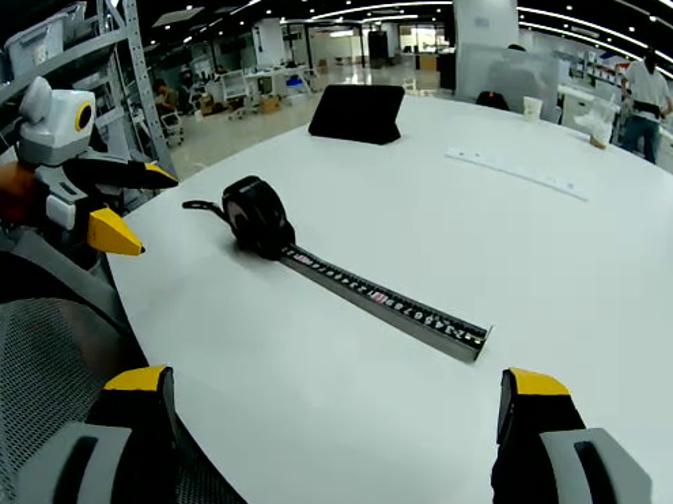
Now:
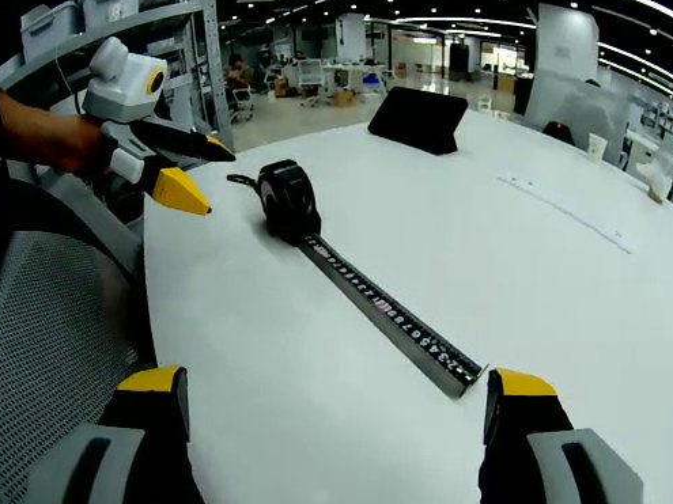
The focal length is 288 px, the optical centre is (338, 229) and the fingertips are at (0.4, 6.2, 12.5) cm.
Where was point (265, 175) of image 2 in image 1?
[231, 196]
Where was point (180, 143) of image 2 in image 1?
[120, 176]
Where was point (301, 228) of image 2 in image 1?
[277, 242]
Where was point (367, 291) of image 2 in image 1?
[360, 287]
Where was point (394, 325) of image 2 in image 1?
[396, 312]
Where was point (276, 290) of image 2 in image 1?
[262, 306]
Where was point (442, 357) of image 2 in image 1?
[449, 330]
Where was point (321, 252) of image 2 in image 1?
[303, 260]
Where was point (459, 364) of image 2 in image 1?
[466, 332]
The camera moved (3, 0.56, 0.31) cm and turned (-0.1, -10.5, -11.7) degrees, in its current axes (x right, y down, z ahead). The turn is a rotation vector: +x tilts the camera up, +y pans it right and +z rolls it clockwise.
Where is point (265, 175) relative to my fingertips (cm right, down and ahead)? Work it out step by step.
In image 1: (231, 196)
Lens distortion: too large to triangulate
Depth ≈ 32.2 cm
Right of the camera ≈ -8.4 cm
Down from the camera ≈ -6.2 cm
Offset = (right, down, depth) − fingertips = (-8.4, -6.2, 32.2) − (0.4, 6.2, 12.5) = (-8.8, -12.4, 19.7) cm
Between the fingers? no
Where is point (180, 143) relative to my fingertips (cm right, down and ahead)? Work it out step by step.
In image 1: (120, 176)
Lens distortion: too large to triangulate
Depth ≈ 26.3 cm
Right of the camera ≈ -16.8 cm
Down from the camera ≈ -9.2 cm
Offset = (right, down, depth) − fingertips = (-16.8, -9.2, 26.3) − (0.4, 6.2, 12.5) = (-17.2, -15.4, 13.8) cm
Between the fingers? no
